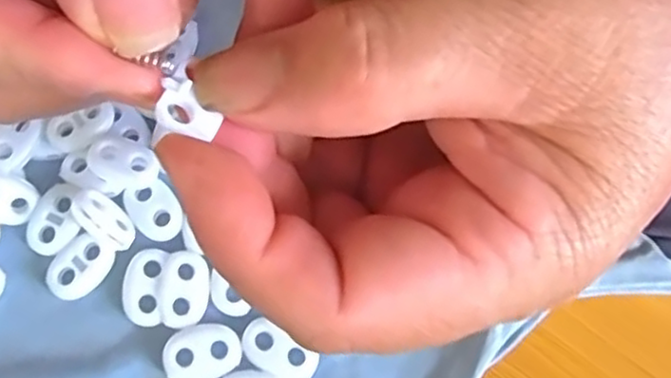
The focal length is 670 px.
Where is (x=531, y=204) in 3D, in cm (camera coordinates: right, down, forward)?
(3.1, 0.2, 11.6)

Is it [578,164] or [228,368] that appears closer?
[578,164]

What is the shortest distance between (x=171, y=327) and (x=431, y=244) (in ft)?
0.363

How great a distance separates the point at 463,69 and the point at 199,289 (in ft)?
0.388

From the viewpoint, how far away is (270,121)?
4.69 inches

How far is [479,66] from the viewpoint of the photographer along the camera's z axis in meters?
0.116

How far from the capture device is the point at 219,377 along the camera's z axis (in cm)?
19.7

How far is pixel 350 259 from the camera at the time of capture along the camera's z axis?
0.113 metres

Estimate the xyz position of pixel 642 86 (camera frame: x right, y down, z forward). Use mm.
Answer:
(51, -18, 120)

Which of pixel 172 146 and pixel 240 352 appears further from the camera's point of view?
pixel 240 352

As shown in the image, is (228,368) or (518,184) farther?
(228,368)

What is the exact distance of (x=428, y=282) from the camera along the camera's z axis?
0.112m

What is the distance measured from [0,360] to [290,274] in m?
0.129

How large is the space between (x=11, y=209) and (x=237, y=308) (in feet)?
0.248

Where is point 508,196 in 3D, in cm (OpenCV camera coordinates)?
(2.8, 0.1, 11.7)

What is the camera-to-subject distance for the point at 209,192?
109mm

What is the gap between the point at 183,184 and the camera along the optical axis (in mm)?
110

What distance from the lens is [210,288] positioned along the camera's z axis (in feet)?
0.668

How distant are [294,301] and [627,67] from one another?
6.8 centimetres

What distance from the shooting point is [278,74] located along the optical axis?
118 millimetres

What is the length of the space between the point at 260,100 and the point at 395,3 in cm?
2.9
